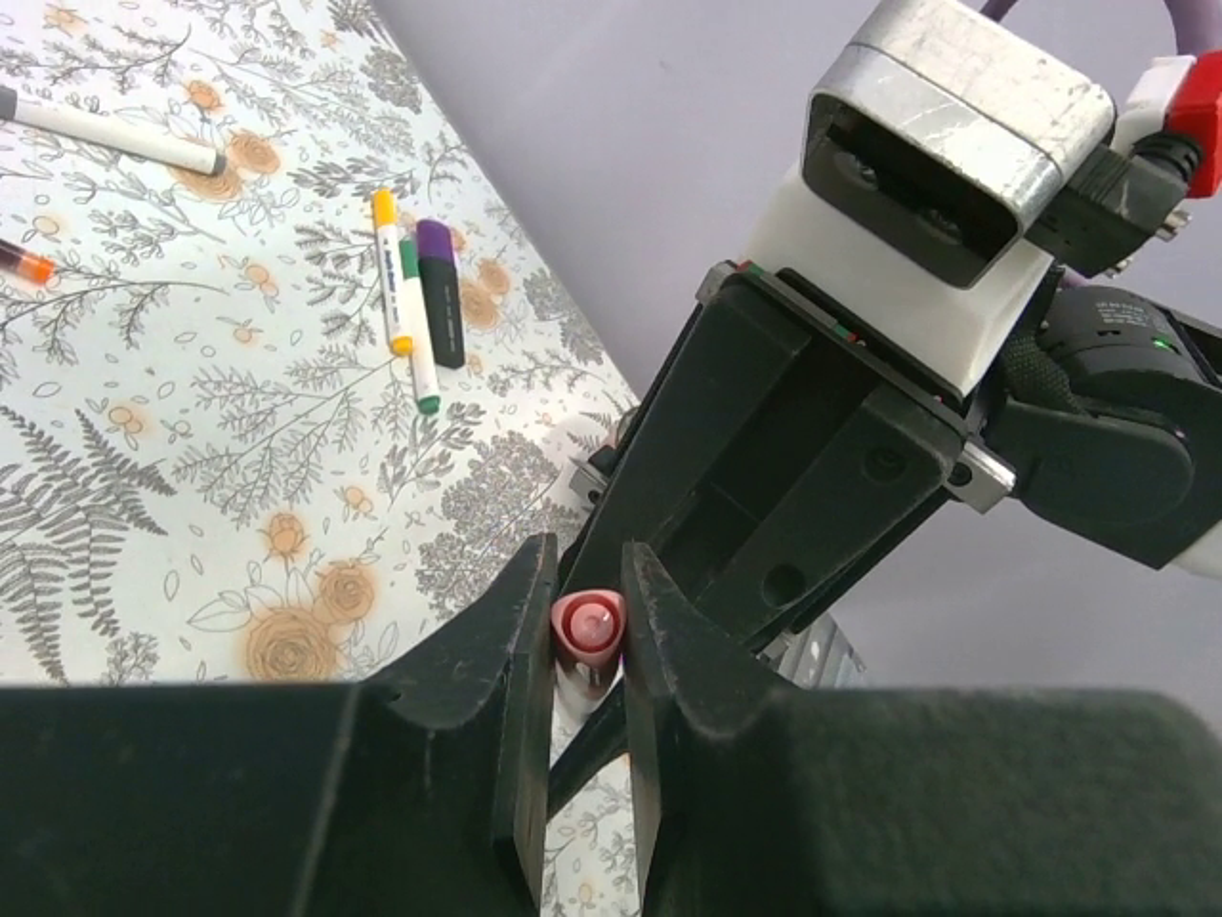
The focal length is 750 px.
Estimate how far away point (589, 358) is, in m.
0.59
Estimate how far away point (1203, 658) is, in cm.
56.5
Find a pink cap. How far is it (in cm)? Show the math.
Location: (587, 619)
Opposite edges: (589, 591), (589, 665)
Size in pixels = 665 - 591 = 74 px
Actual size ~ 1.1 cm
Distance from the camera = focal length * actual size / size in pixels = 750 * 1.1 / 74 = 11.1 cm
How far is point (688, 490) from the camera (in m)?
0.16
